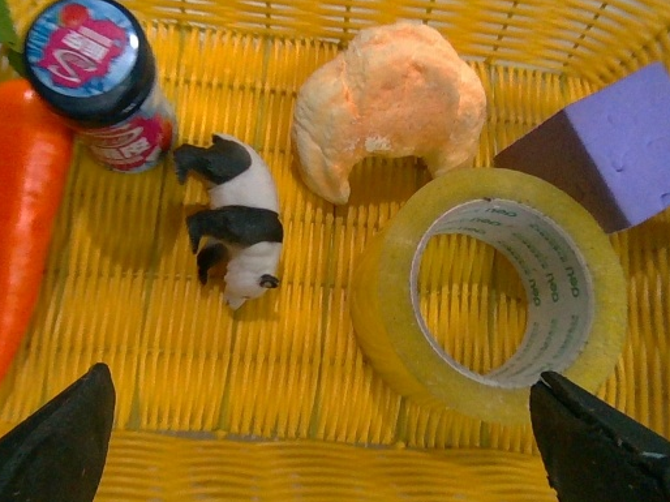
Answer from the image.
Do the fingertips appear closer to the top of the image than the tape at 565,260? No.
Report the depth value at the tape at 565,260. Maybe 22.8 cm.
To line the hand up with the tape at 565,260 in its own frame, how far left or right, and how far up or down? It's 12.2 cm to the right and 3.8 cm down in the gripper's frame.
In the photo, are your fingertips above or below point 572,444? In the photo, the fingertips are above point 572,444.
